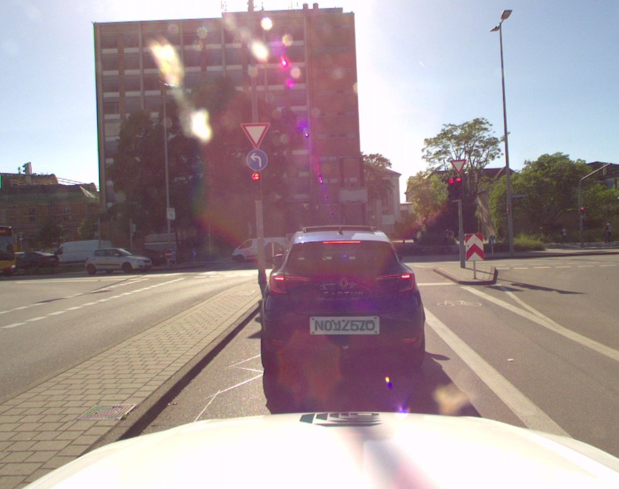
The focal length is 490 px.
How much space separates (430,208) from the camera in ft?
257

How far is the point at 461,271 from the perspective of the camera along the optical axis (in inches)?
612

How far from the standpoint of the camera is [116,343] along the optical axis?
21.8ft

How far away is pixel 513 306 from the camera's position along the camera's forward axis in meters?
9.27

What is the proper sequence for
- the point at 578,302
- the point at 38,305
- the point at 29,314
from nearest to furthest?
the point at 578,302, the point at 29,314, the point at 38,305

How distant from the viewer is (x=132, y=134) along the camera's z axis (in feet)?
168

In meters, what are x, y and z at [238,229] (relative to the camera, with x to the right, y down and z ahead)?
(-8.26, -1.78, 57.78)

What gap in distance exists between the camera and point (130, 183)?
52820 millimetres

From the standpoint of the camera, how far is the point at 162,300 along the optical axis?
12.1 m

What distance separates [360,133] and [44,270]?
5547 cm

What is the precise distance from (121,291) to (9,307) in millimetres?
3004

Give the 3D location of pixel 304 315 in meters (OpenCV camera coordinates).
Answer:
(-0.03, 0.71, 4.99)

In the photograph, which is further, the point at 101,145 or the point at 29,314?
the point at 101,145

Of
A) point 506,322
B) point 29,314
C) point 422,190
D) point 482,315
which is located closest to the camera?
point 506,322

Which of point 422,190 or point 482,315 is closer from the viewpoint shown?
point 482,315

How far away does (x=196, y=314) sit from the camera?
8732 mm

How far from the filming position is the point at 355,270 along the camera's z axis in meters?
5.01

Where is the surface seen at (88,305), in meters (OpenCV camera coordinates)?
(-5.34, 1.45, 12.19)

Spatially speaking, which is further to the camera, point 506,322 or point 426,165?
point 426,165

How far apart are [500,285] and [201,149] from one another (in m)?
42.1

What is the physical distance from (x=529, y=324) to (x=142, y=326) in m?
6.33

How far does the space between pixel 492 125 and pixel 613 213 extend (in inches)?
1038

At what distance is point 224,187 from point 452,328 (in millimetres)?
45667
